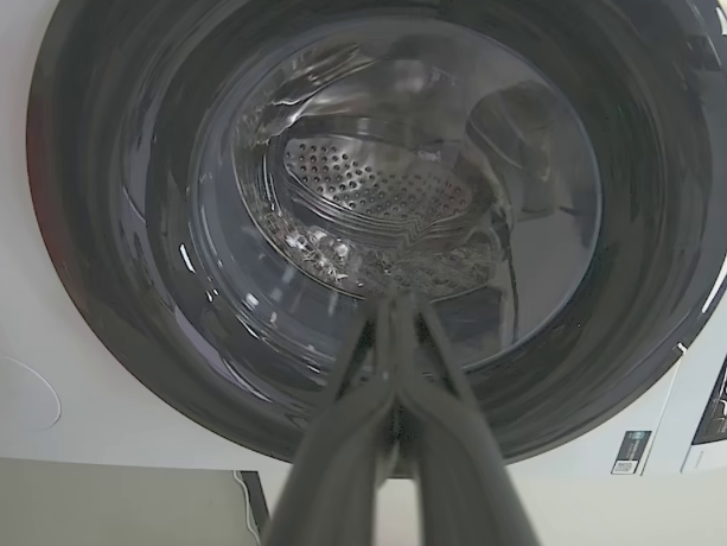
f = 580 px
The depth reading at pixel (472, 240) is 454 millimetres.
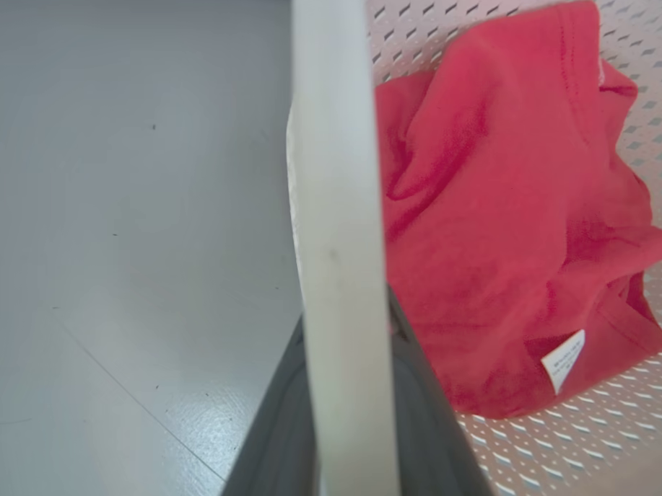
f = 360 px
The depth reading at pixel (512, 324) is 146 millimetres.
